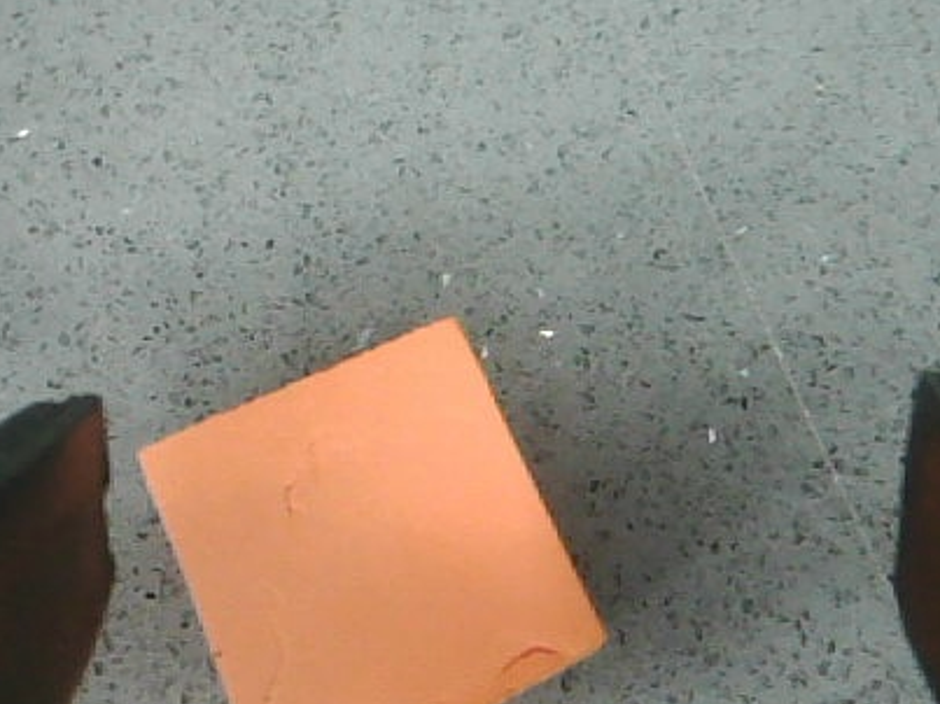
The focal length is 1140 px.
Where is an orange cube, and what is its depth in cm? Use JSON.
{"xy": [369, 560], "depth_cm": 18.8}
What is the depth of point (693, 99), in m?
0.306
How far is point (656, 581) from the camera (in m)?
0.252
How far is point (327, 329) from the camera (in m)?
0.266
